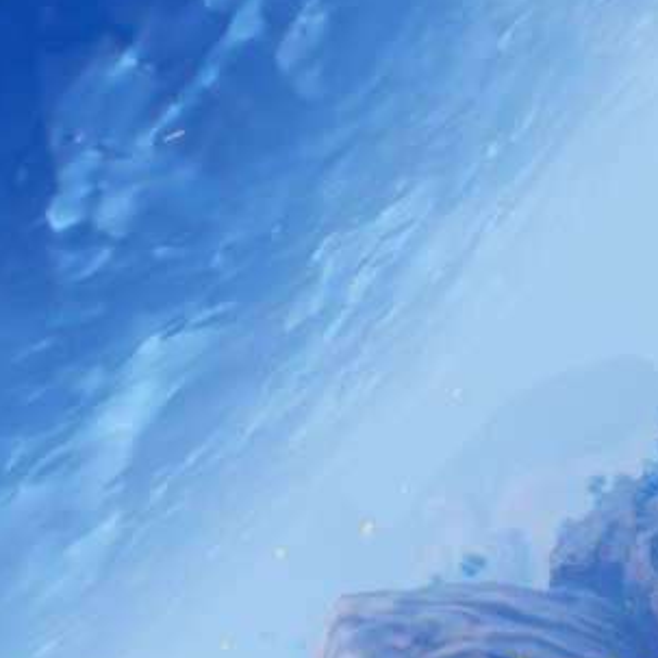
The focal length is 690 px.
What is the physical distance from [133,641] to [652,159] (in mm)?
66701

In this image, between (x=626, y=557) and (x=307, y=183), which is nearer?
(x=626, y=557)

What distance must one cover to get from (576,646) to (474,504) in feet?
93.2

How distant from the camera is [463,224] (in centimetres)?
3158

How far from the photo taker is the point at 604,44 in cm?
2844

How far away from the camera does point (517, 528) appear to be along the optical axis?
29.1m

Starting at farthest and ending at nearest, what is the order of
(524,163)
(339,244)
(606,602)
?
(524,163)
(339,244)
(606,602)

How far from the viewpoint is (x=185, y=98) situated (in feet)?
36.6

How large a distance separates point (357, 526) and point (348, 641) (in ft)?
141

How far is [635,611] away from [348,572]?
4304cm

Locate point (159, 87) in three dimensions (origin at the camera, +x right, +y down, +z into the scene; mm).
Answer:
(-2655, -3752, 10504)

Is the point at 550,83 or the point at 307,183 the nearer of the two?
the point at 307,183

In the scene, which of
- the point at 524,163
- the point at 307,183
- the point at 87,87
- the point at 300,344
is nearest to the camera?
the point at 87,87

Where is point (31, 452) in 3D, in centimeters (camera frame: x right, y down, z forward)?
(-682, 280, 1557)

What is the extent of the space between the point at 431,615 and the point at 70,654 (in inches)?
1128

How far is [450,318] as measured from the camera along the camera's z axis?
154 feet

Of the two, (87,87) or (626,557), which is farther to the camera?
(626,557)

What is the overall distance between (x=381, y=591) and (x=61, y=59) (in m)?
8.70

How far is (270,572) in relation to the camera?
73.0m

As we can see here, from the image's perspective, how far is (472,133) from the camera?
23553 mm

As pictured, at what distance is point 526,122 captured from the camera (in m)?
27.7

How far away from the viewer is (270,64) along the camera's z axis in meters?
12.2

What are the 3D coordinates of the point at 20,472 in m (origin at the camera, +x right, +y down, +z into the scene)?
(-7.18, 3.30, 15.83)
